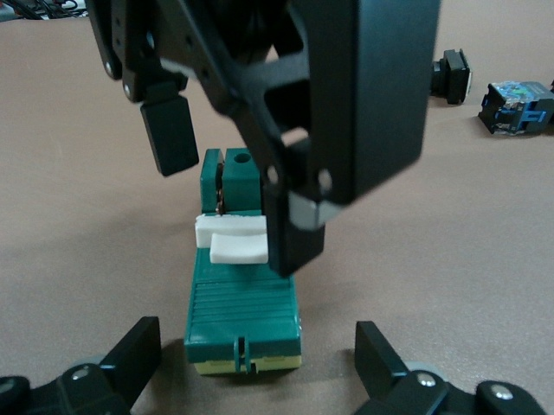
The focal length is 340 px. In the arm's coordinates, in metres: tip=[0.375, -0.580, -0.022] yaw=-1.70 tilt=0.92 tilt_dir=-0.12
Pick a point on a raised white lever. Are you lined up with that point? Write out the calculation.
Raised white lever: at (235, 241)
Going straight down, the gripper lands at: (258, 337)
Gap right in the picture ≈ -0.006 m
Gap up in the picture ≈ 0.011 m
Picture right, in the arm's axes = (cos(yaw), sin(yaw)) = (cos(-1.70), sin(-1.70)) = (-0.129, -0.992)
Picture up, in the arm's axes = (-sin(yaw), cos(yaw)) = (0.992, -0.129)
Move = gap right · picture right + gap up · picture up = -0.006 · (-0.129, -0.992) + 0.011 · (0.992, -0.129) = (0.012, 0.005) m
Target = tip + move = (0.375, -0.580) + (0.012, 0.005) = (0.387, -0.575) m
Distance to move = √(0.012² + 0.005²) = 0.013 m
Lined up (within 0.02 m)? 0.013 < 0.02, so yes
